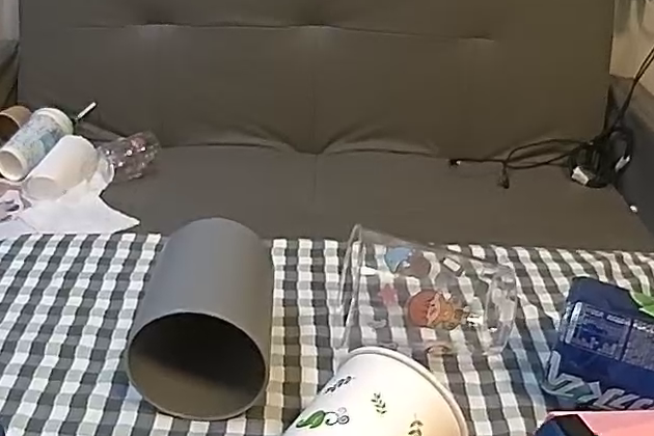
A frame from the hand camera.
The longest visible dimension of the grey cup at x=195, y=357 is 4.4 in.
For the grey cup at x=195, y=357, the width is 2.5 in.
From the camera's viewpoint, the closer of the grey cup at x=195, y=357 and the blue plastic bottle at x=628, y=352 is the blue plastic bottle.
